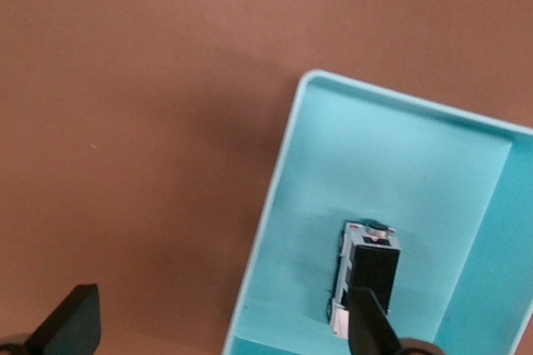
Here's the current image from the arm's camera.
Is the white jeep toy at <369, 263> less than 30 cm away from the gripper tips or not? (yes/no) Yes.
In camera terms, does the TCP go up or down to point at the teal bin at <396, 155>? up
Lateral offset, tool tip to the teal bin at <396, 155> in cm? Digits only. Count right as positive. 15.6
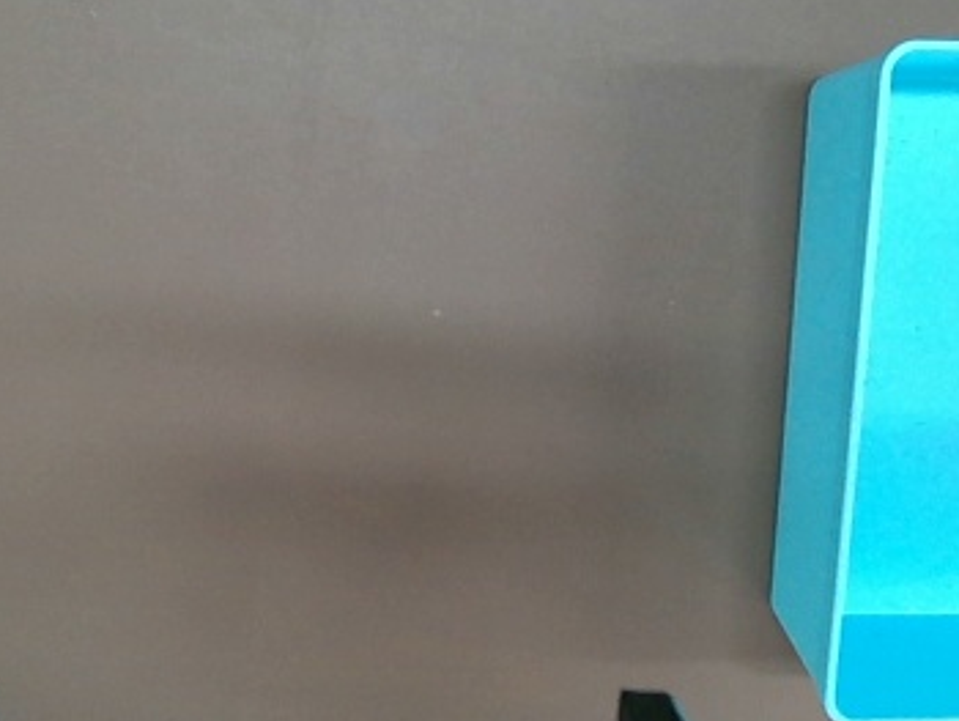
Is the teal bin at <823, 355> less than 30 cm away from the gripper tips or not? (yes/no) No.
